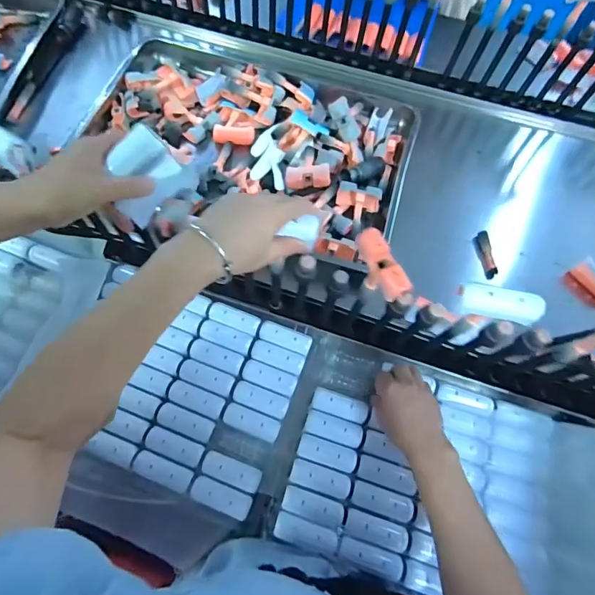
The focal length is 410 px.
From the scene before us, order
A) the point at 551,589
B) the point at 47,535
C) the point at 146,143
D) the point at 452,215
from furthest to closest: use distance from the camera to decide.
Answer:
the point at 452,215 → the point at 551,589 → the point at 146,143 → the point at 47,535

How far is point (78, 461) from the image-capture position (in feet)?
1.803

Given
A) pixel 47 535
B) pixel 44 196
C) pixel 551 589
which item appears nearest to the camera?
pixel 47 535

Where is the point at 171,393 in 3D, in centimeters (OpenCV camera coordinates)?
(-17.1, 12.7, 55.3)

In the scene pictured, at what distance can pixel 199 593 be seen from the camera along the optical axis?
0.272 m

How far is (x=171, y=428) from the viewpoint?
21.17 inches

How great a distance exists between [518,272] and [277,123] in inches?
33.01

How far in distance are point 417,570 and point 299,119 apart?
70.5 centimetres

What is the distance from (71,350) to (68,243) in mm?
352

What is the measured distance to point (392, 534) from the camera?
1.682 feet

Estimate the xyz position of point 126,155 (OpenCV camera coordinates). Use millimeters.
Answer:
(-162, -135, 378)

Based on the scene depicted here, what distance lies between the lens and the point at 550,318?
1169 mm

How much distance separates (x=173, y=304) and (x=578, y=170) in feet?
3.559

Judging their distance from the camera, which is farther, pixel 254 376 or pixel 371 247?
pixel 254 376

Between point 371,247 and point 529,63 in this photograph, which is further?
point 529,63

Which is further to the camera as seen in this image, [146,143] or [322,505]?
[322,505]

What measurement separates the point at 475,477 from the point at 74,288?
0.601 meters

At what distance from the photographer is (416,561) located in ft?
1.697

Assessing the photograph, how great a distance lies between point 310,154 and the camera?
75.9cm

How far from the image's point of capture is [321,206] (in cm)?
71.1

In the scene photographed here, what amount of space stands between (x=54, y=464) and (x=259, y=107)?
70.3 centimetres

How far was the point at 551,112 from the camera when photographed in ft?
2.784

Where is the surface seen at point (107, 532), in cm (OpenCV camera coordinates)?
(-26.6, 32.4, 57.5)
